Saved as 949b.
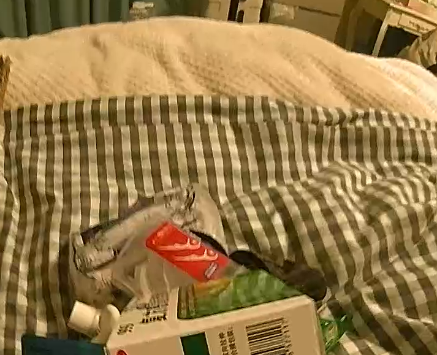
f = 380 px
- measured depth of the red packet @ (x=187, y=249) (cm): 23.7
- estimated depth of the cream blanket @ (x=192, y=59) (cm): 47.2
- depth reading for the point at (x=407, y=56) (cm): 163.2
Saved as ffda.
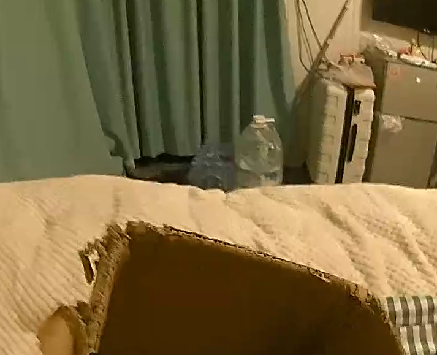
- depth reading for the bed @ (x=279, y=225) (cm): 53.6
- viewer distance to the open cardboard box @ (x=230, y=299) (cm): 28.6
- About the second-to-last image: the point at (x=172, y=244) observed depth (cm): 24.1
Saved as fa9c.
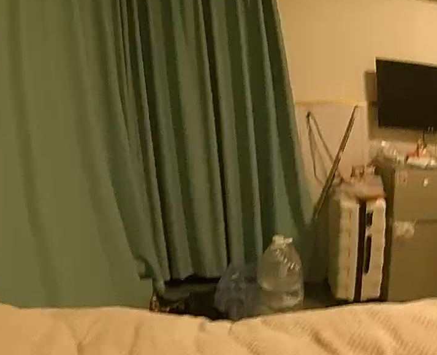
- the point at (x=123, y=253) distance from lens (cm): 178.3
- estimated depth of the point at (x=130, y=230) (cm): 206.5
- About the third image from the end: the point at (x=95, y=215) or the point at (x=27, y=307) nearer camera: point at (x=27, y=307)
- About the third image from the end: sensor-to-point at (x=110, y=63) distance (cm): 45.8
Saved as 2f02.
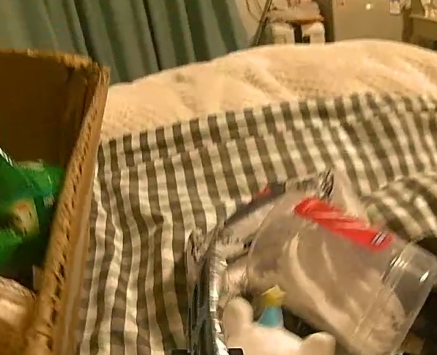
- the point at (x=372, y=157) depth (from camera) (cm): 34.7
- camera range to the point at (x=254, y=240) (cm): 20.7
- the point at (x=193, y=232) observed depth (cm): 28.2
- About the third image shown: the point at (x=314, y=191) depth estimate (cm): 233.7
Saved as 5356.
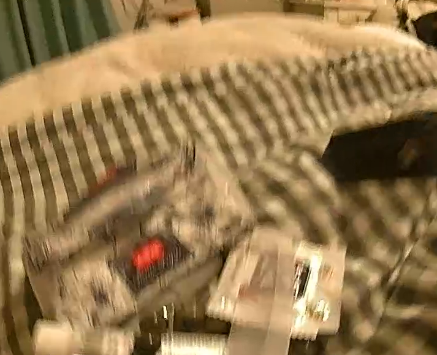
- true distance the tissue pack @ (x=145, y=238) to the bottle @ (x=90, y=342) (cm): 6.6
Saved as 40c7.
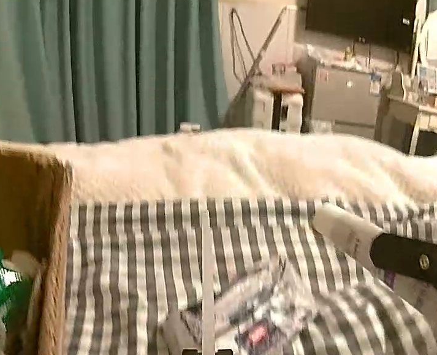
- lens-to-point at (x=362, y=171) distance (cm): 49.6
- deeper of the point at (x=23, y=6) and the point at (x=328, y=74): point at (x=328, y=74)
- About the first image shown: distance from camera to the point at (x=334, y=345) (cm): 25.4
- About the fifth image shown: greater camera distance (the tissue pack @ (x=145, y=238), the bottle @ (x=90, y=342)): tissue pack
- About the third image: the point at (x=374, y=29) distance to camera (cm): 215.7
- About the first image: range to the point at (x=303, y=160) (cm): 40.8
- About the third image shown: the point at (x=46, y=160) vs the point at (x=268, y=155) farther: point at (x=268, y=155)
